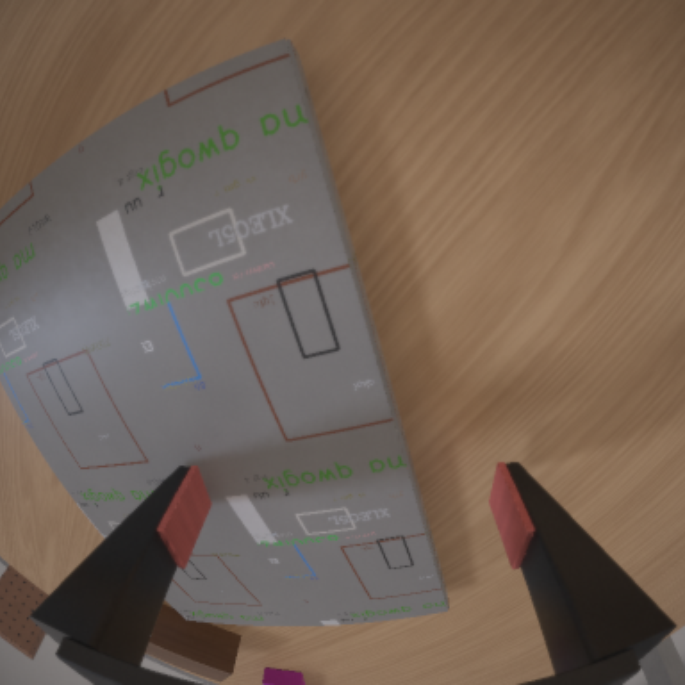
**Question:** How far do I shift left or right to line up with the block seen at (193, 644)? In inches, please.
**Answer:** Left 4.0 in

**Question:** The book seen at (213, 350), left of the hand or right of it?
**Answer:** Left

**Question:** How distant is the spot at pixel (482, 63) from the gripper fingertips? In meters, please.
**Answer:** About 0.127 m

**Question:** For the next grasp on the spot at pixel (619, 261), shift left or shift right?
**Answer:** Right

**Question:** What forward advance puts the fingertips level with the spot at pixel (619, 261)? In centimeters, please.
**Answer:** About 1.0 cm

